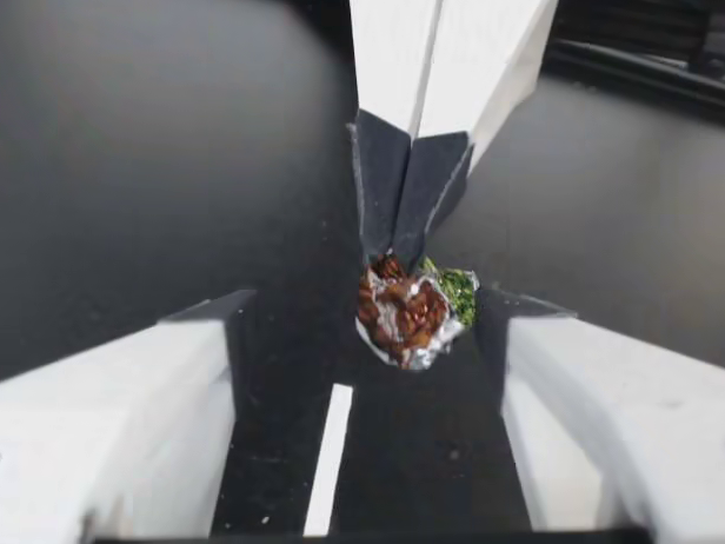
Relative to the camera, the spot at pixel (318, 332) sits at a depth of 14.2 in.
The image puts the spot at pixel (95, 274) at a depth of 14.0 in.
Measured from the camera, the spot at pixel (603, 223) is 17.9 in away.
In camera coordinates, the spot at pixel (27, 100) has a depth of 16.6 in.
